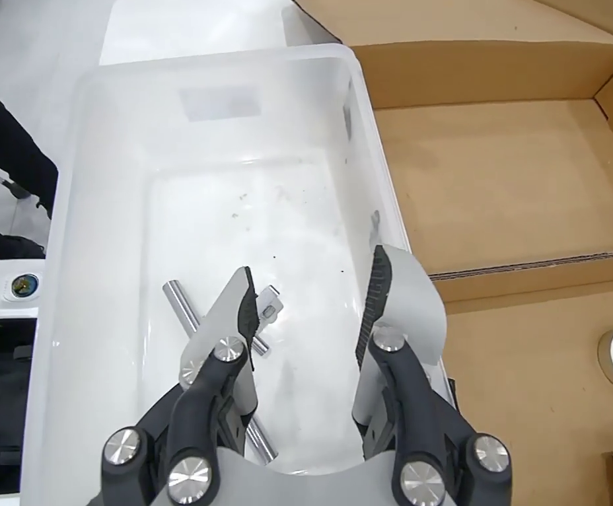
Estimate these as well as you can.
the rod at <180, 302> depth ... 24.7 cm
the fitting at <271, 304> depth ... 24.3 cm
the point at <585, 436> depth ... 21.7 cm
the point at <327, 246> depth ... 27.3 cm
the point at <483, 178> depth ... 30.6 cm
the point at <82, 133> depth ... 22.0 cm
